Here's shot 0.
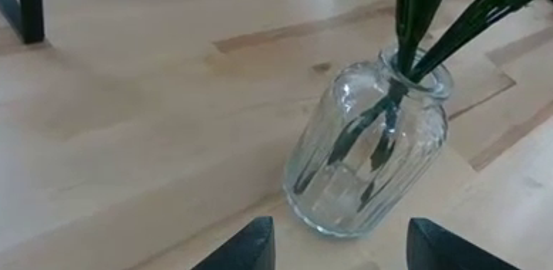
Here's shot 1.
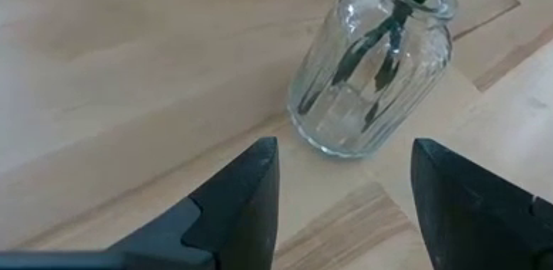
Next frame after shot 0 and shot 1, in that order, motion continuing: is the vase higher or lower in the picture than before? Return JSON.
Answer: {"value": "higher"}
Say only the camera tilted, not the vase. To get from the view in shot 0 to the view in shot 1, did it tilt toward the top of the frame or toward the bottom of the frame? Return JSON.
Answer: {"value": "toward the bottom of the frame"}
